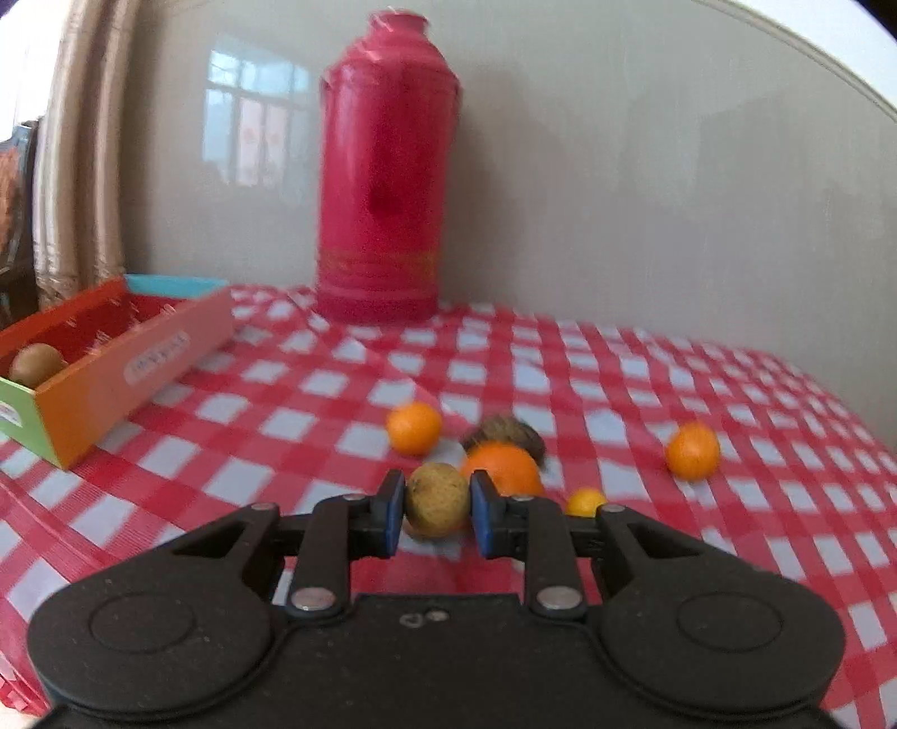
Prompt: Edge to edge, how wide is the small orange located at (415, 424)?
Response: 3.2 cm

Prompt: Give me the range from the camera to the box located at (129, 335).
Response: 23.0 cm

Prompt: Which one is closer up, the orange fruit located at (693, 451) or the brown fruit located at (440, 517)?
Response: the brown fruit

